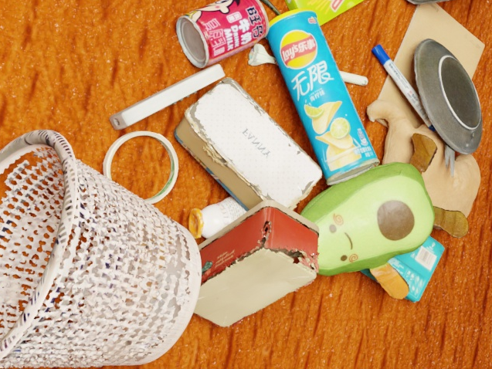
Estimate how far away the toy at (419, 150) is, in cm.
101.0
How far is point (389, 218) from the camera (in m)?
0.87
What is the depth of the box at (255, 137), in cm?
83.3
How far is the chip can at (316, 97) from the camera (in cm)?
86.8
